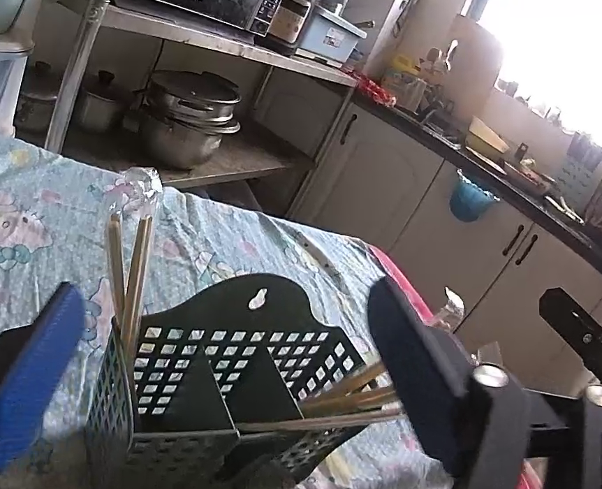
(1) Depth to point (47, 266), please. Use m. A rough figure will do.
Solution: 0.4m, roughly.
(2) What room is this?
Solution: A kitchen.
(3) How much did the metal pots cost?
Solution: Can't tell from the photo.
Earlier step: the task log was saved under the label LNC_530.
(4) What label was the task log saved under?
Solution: LNC_530
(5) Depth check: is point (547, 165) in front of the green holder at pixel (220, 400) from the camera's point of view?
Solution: No.
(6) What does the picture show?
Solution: A dark perforated holder with compartments and thin sticks sits on a patterned blue cloth in a kitchen, with pots on a shelf and a counter behind it.
